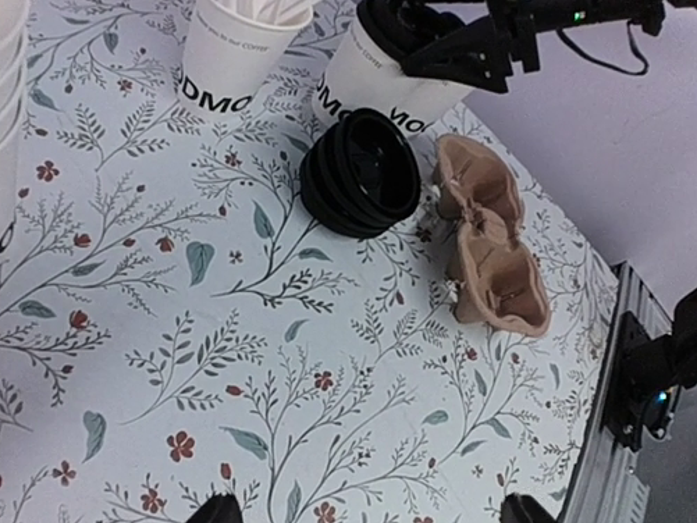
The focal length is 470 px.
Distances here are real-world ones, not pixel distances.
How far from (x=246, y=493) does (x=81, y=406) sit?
10.5 cm

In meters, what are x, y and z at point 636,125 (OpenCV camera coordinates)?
(0.386, -0.188, 0.543)

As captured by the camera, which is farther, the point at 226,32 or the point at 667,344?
the point at 667,344

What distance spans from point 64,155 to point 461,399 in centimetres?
34.8

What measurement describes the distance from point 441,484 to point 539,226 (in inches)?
13.99

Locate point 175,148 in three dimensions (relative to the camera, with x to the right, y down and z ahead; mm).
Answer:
(-131, -86, 338)

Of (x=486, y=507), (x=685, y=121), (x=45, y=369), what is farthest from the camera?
(x=685, y=121)

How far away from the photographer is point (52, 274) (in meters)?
0.25

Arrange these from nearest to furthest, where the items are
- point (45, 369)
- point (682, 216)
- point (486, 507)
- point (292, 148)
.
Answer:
point (45, 369) → point (486, 507) → point (292, 148) → point (682, 216)

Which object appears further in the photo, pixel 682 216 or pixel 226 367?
pixel 682 216

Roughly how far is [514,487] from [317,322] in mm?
209

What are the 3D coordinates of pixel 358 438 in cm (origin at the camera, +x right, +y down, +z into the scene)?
(0.6, 11.6, 29.7)

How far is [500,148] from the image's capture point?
59.4cm

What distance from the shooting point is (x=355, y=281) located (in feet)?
1.19

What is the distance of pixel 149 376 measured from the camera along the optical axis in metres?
0.25

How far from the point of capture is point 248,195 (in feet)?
1.15

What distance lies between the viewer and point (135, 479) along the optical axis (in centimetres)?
21.9

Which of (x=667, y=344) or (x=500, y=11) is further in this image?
(x=667, y=344)

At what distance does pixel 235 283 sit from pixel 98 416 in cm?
12.6

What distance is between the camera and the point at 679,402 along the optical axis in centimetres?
54.3

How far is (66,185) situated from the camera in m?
0.28

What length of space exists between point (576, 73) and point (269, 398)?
1.817 feet

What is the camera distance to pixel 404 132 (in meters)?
0.41
